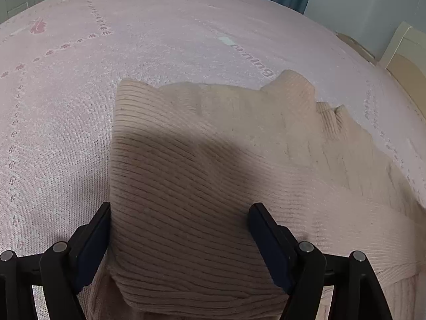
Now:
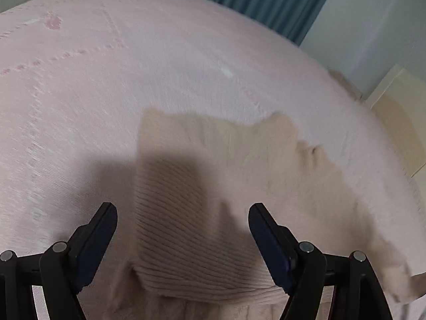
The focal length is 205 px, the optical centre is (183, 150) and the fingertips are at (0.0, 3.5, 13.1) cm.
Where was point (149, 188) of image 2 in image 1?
[125, 174]
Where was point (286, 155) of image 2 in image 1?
[305, 118]
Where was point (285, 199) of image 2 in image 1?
[312, 170]
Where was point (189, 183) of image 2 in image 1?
[179, 162]
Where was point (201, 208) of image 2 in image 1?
[197, 193]
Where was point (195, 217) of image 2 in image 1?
[188, 205]
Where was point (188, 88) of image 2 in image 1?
[182, 60]
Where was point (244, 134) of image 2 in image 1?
[251, 98]
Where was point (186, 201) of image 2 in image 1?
[176, 186]
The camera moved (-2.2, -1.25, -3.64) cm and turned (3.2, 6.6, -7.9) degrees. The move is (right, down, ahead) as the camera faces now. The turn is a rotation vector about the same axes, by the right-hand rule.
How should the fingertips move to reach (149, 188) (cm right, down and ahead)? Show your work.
Same point in image 1: (125, 174)
Lens distortion: small
Without the rotation = (125, 174) rotated by (-3.2, -6.6, 7.9) degrees = (94, 177)
Shift in x = 94 - 149 = -55 px
Pixels from centre = 94 - 183 = -89 px
Depth = (focal length · move right - pixels from centre · move ahead) / shift = (205 · (-2.2) - (-89) · (-3.64)) / (-55) = (-451 - 323.96) / (-55) = -774.96 / (-55) = 14.1 cm
Right of the camera = (x - centre x) · depth / focal length = (149 - 183) · 14.1 / 205 = -2.3 cm
Down from the camera = (y - centre y) · depth / focal length = (188 - 150) · 14.1 / 205 = 2.6 cm
From the fingertips = (right, down, depth) - fingertips = (-2.3, 2.6, 14.1) - (0.0, 3.5, 13.1) = (-2.3, -0.9, 1.0) cm
Is that point where the fingertips would close? maybe
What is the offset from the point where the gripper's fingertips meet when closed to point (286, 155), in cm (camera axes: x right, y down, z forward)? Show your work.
Same point in image 1: (305, 118)
Lens distortion: too large to triangulate
Depth ≈ 23.0 cm
Right of the camera ≈ 12.7 cm
Down from the camera ≈ 0.6 cm
From the fingertips = (right, down, depth) - fingertips = (12.7, 0.6, 23.0) - (0.0, 3.5, 13.1) = (12.7, -2.9, 9.9) cm
Is that point where the fingertips would close? no
